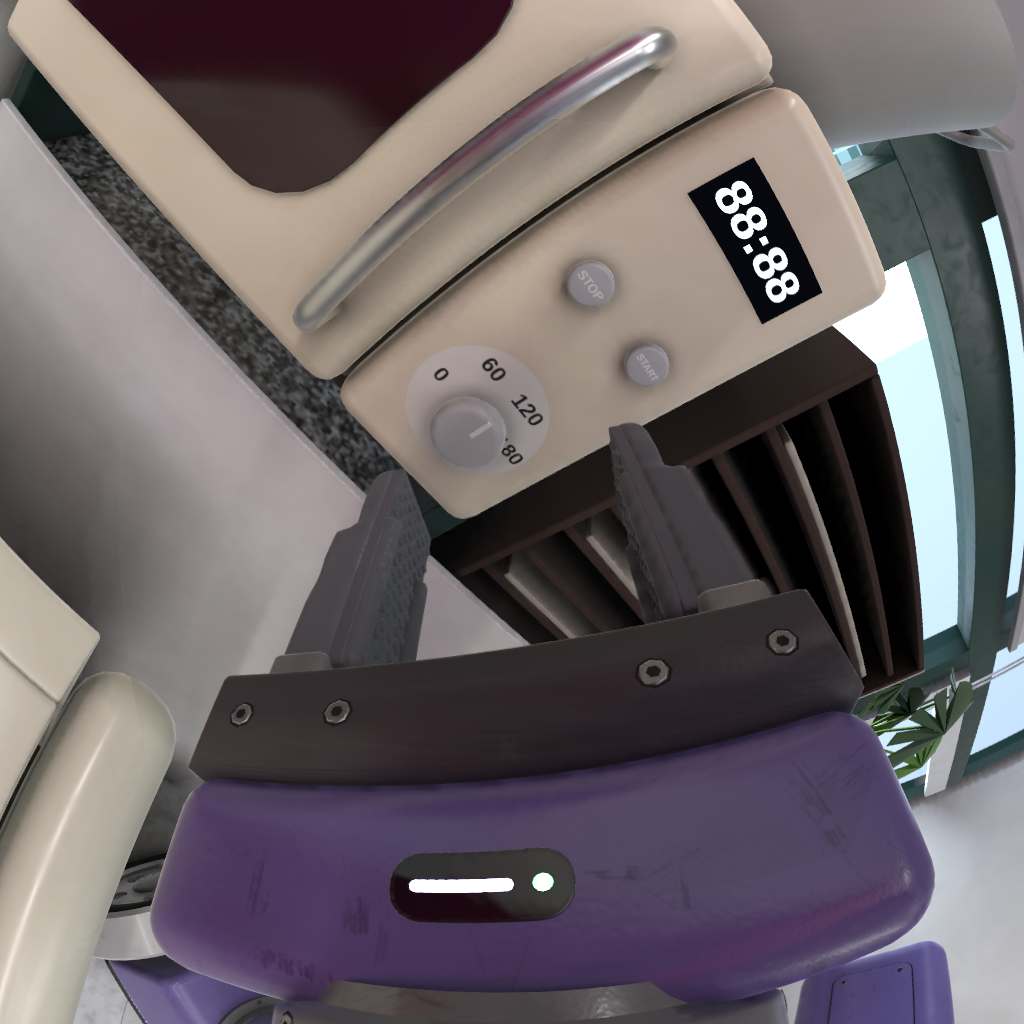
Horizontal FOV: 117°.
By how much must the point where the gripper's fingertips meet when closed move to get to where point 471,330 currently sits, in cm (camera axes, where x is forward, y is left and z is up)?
(4.2, 1.7, 6.6)

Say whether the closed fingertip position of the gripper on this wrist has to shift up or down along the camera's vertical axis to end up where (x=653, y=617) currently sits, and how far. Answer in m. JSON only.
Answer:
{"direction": "down", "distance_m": 0.032}

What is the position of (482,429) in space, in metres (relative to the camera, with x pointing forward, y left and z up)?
(0.198, 0.012, 0.033)

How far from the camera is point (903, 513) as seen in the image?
10.02 inches

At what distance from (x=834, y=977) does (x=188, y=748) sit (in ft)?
2.628

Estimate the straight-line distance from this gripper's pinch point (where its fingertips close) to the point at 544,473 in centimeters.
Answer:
8.7

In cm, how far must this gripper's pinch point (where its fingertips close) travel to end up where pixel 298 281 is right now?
13.3

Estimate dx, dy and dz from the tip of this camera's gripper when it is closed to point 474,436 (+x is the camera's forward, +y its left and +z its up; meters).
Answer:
(0.048, 0.016, 0.023)

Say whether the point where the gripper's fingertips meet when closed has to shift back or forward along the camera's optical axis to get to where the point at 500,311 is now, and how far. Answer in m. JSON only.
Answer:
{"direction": "forward", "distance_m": 0.035}

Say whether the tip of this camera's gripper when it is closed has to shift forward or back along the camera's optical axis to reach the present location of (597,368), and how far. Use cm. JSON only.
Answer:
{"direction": "forward", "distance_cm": 4.5}

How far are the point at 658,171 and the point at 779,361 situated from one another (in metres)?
0.161

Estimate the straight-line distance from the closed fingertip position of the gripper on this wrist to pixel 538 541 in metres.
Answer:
0.189

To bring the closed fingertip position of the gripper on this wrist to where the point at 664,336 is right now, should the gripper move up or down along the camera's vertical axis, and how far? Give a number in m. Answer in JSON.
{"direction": "up", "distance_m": 0.062}

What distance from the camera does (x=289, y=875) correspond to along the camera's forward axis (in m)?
0.042

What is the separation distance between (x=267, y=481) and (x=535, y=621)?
0.246m

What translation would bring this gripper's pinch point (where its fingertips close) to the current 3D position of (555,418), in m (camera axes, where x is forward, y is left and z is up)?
(0.063, -0.018, 0.033)

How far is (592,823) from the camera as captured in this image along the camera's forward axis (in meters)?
0.044

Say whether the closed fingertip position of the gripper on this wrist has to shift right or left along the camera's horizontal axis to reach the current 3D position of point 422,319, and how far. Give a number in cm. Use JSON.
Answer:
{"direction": "left", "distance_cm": 3.9}

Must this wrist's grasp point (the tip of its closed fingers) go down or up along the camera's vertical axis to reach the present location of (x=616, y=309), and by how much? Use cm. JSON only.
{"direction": "up", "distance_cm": 7.1}

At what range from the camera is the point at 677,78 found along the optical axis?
0.387 feet
